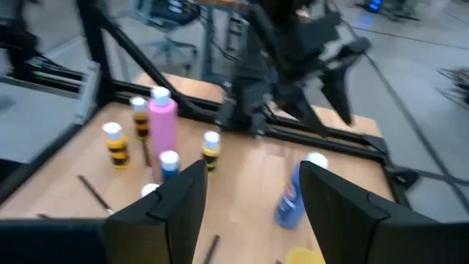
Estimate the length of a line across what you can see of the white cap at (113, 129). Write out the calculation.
Actual span: about 3.6 cm
Opposite edges: (108, 122), (119, 138)
Span in pixels = sqrt((119 - 108)^2 + (138 - 122)^2) = 19 px
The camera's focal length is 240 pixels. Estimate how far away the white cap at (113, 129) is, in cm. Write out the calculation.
Distance from the camera = focal length * actual span / span in pixels = 240 * 3.6 / 19 = 45.5 cm
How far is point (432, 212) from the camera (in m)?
1.534
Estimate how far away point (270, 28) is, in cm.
32.3
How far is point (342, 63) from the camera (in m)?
0.311
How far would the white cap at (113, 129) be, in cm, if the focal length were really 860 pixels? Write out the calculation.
Distance from the camera = focal length * actual span / span in pixels = 860 * 3.6 / 19 = 162.9 cm
